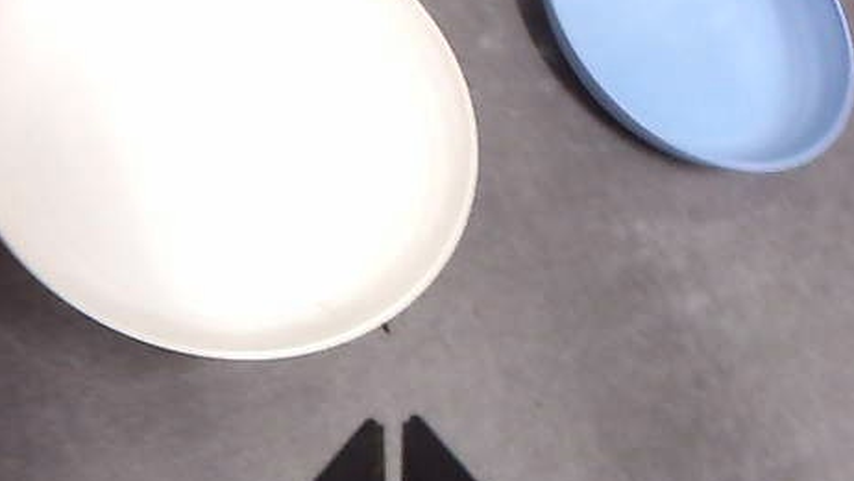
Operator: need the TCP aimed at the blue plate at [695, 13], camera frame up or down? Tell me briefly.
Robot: Needs to go up.
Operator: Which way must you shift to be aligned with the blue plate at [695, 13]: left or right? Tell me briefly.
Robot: The blue plate at [695, 13]? right.
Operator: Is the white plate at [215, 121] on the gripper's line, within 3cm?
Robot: No
